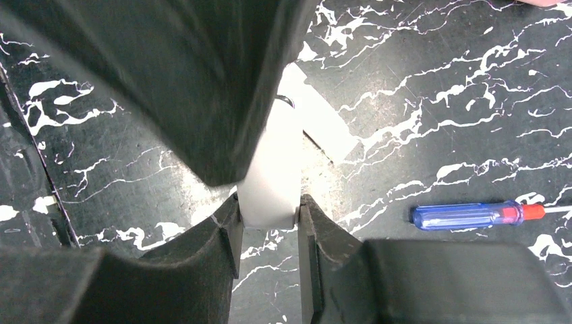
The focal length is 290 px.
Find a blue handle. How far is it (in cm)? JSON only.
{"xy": [463, 216], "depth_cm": 26.3}
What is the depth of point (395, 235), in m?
0.277
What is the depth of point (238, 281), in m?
0.268
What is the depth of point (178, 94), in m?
0.061
